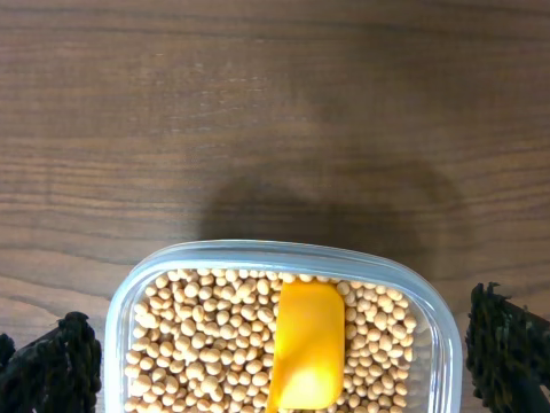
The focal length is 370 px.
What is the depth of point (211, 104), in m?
0.231
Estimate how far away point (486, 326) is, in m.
0.086
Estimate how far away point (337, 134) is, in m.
0.224
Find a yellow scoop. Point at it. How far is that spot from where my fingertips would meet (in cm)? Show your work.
Where the fingertips would meet: pixel (269, 341), depth ≈ 9.5 cm
Yellow scoop: pixel (305, 388), depth ≈ 16.1 cm
Ahead = object depth - fingertip depth = 16.1 - 9.5 = 6.6 cm
Right of the fingertips ≈ 1.5 cm
Down from the fingertips ≈ 4.5 cm
Distance = sqrt(ahead^2 + right^2 + down^2) = sqrt(6.6^2 + 1.5^2 + 4.5^2) = 8.1 cm
